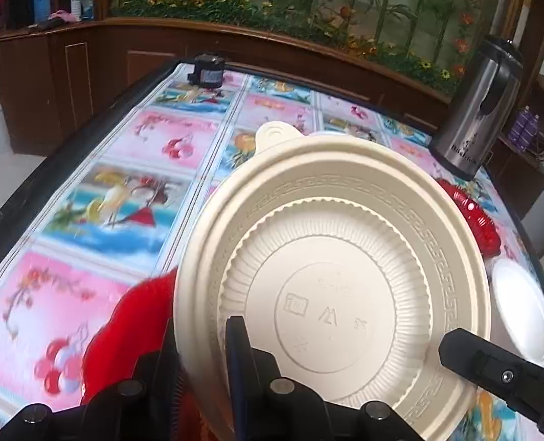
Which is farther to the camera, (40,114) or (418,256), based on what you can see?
(40,114)

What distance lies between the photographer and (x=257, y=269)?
0.146 meters

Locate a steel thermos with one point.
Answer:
(475, 115)

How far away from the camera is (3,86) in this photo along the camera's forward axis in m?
1.049

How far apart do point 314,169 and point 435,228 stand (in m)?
0.070

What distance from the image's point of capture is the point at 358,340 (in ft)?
0.479

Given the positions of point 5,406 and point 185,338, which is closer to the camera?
point 185,338

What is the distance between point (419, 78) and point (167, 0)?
1149mm

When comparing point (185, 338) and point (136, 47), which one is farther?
point (136, 47)

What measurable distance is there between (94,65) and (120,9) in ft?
1.004

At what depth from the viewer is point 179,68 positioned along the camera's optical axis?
60.4 centimetres

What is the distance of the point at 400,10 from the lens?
108.5 centimetres

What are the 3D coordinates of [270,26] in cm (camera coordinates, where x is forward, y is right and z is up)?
(115.9, 3.5, 82.2)

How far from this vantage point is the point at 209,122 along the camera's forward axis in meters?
0.455

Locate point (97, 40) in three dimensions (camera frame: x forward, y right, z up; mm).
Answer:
(1101, -730, 852)

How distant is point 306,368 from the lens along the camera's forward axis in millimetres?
135

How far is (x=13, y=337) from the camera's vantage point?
17.0 centimetres

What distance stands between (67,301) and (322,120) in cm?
49.9
